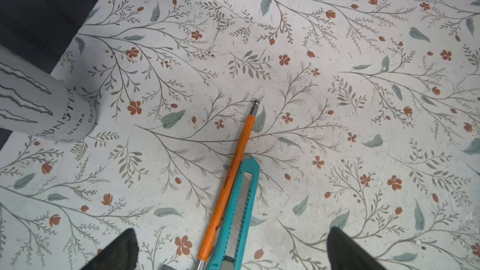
If the items were numbered upward starting from the bottom of the picture, which of the orange hex key at (230, 184) or the can at (16, 97) gets the smaller number? Answer: The orange hex key.
From the camera's viewpoint, would 'go right of the can at (16, 97)' be a good hint for finding the orange hex key at (230, 184)? Answer: Yes.
Which of the can at (16, 97) or the orange hex key at (230, 184) sits with a smaller gap to the image's lower border? Answer: The orange hex key.
If the left and right halves of the photo were swapped, would the can at (16, 97) end up in the left half? Answer: No.
